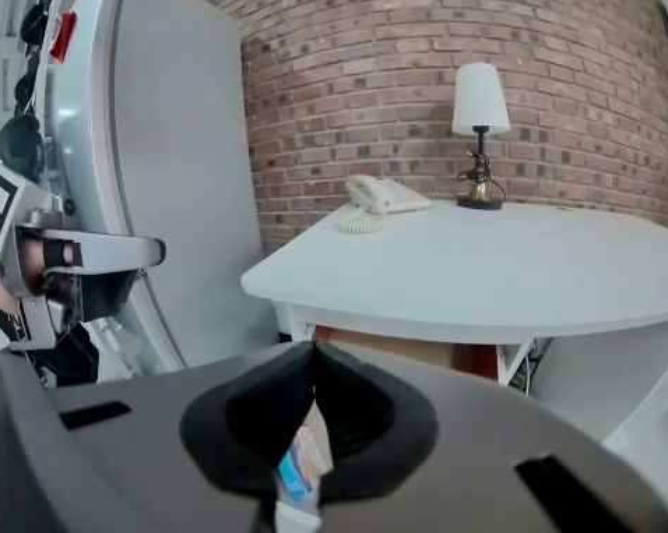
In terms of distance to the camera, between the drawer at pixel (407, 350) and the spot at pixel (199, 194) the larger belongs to the spot at pixel (199, 194).
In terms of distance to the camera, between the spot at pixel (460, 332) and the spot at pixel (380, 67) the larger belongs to the spot at pixel (380, 67).
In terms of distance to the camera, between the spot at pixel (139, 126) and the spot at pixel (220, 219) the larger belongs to the spot at pixel (220, 219).
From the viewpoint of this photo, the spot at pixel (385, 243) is 0.323 m away.
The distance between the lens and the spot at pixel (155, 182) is 0.362 m.
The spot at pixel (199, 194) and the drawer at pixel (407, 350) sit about 0.635 m from each other.
